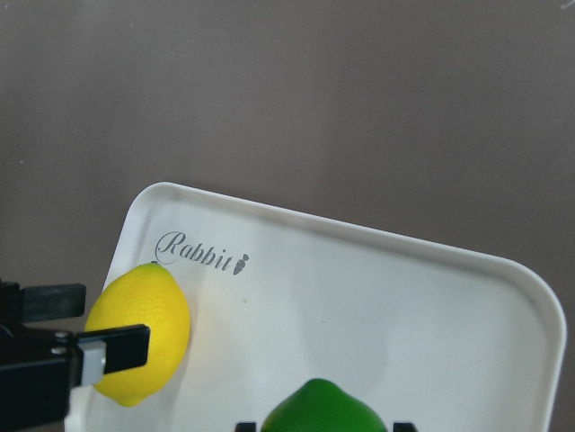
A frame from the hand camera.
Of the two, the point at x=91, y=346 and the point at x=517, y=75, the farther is the point at x=517, y=75.
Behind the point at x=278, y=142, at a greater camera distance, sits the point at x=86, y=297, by five centimetres.
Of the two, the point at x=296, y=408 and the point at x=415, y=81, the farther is the point at x=415, y=81.
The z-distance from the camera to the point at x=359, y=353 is twenty-five centimetres.
